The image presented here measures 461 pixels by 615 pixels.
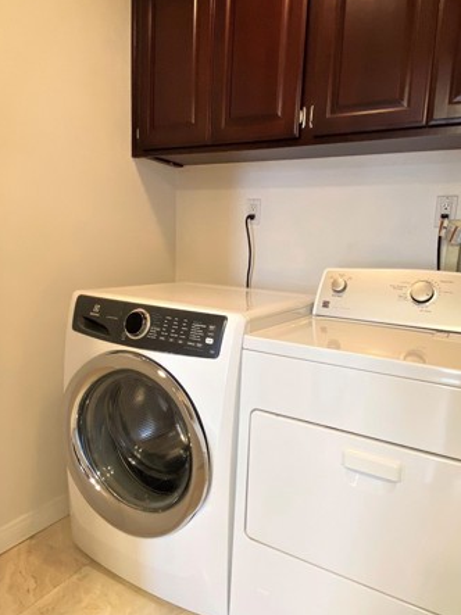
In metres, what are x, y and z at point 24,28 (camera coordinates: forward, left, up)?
(1.46, 0.69, 0.93)

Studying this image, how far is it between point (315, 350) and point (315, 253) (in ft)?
2.98

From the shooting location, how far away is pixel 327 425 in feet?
3.29

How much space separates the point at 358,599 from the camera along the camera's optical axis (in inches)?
39.3

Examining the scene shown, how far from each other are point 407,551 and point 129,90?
1.92 m

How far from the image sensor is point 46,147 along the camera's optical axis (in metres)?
1.57

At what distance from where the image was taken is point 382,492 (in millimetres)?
945

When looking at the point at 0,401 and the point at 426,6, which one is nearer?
the point at 426,6

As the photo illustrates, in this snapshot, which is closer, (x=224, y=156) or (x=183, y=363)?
(x=183, y=363)

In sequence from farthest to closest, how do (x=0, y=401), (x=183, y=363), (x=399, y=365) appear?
(x=0, y=401) → (x=183, y=363) → (x=399, y=365)

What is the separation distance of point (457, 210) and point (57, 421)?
1.73 m

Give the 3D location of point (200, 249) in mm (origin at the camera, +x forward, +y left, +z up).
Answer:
(2154, 149, 291)

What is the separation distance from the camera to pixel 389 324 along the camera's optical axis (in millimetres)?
1372

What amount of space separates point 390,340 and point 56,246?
4.11ft

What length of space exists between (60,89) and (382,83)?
3.71 feet

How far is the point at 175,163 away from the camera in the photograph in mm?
2059

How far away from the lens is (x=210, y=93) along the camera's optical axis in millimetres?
1633

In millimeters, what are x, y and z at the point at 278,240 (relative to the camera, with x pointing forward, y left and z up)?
(1917, -216, 297)

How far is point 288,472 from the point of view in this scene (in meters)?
1.07

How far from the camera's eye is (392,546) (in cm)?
94

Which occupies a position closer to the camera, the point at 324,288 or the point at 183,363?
the point at 183,363

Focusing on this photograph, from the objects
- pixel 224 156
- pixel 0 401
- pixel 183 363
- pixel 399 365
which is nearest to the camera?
pixel 399 365

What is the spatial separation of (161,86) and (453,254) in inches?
51.8
